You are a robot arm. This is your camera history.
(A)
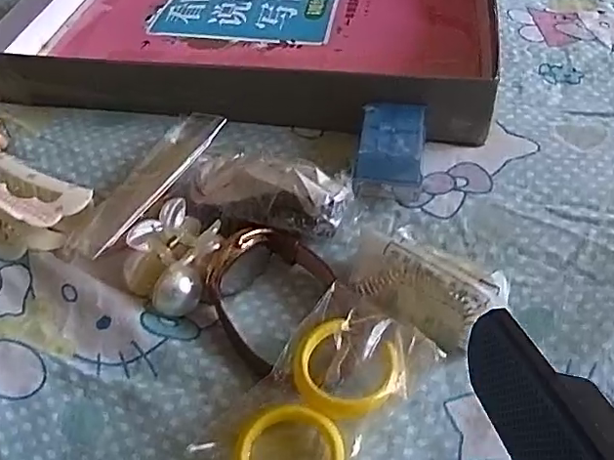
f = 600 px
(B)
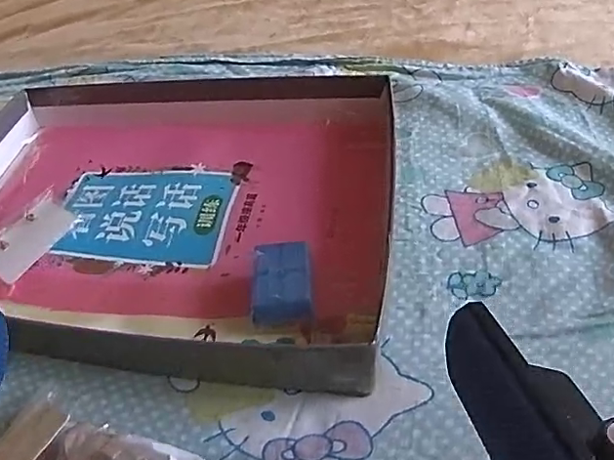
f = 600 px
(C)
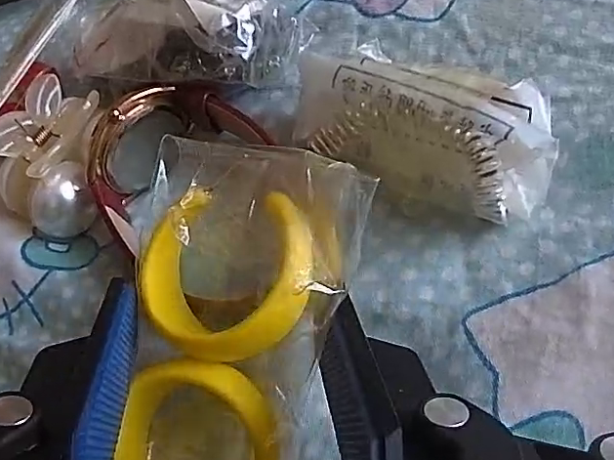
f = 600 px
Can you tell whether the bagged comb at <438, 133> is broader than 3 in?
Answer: No
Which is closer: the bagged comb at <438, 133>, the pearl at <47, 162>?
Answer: The bagged comb
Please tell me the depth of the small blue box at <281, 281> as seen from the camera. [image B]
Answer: Roughly 11.4 in
